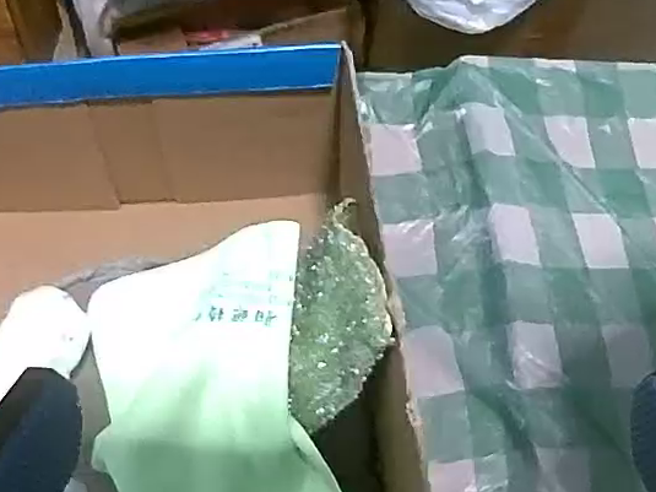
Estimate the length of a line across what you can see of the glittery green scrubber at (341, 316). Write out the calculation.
Physical size ≈ 8.4 cm
Edges: (341, 201), (341, 410)
Apparent size = 410 - 201 = 209 px
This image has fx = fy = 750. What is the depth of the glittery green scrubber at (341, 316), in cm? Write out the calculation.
Distance = focal length * physical size / apparent size = 750 * 8.4 / 209 = 30.1 cm
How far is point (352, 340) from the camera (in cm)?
27.1
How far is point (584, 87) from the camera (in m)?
0.464
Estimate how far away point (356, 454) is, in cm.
30.1
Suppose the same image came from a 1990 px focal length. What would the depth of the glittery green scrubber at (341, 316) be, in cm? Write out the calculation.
Distance = focal length * physical size / apparent size = 1990 * 8.4 / 209 = 80.0 cm
